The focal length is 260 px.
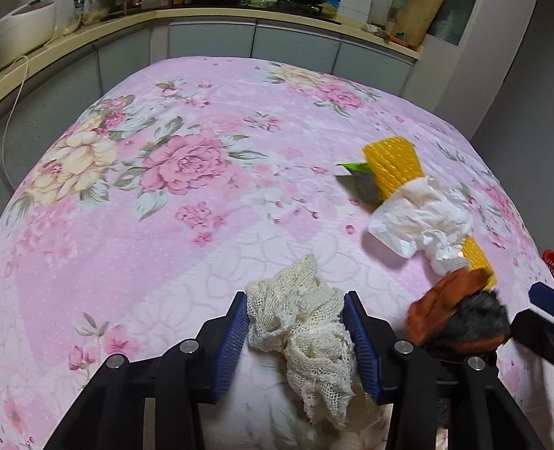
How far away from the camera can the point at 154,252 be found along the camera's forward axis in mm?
146

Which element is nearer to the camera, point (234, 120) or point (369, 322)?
point (369, 322)

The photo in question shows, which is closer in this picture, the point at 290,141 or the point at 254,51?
the point at 290,141

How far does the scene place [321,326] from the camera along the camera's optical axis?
3.97 inches

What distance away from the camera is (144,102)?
0.839 ft

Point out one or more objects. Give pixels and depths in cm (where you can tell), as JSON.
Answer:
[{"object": "small green wrapper", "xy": [357, 169], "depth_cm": 20.0}, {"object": "pink floral tablecloth", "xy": [150, 218], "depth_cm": 16.1}, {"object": "cream mesh net", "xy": [307, 334]}, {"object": "kitchen counter", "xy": [67, 44]}]

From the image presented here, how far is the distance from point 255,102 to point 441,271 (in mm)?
273

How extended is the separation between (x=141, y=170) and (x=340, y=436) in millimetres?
229

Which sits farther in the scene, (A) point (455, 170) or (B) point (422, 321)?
(A) point (455, 170)

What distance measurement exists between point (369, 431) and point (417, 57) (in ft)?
4.35

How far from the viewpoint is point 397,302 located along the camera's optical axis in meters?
0.15

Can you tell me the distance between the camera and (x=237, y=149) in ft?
0.73

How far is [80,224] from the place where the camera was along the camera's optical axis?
147 millimetres

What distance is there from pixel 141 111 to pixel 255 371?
285mm

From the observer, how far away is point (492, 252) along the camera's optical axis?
19.7 centimetres

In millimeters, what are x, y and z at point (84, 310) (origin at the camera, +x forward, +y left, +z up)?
(111, 113, -47)

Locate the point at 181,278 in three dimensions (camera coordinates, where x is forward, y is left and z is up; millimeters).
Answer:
(138, 56, -30)

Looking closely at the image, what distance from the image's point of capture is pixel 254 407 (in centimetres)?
9.8
